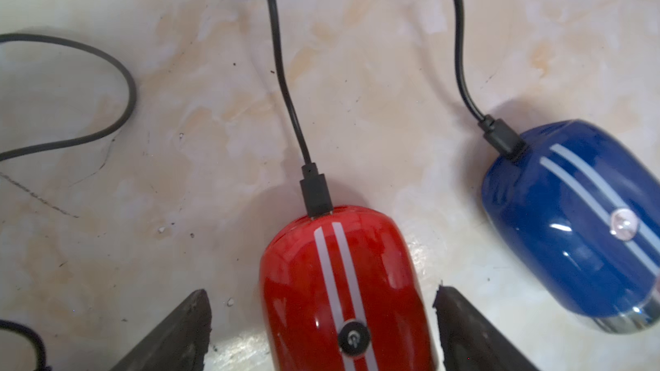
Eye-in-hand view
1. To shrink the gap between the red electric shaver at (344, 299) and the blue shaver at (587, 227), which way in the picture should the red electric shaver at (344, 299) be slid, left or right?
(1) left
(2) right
2
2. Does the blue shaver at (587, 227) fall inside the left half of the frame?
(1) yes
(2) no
2
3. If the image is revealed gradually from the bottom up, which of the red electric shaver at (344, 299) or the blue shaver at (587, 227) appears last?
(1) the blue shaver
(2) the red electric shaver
1
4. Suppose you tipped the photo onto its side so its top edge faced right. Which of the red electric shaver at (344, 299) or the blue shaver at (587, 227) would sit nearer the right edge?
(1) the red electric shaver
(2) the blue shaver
2
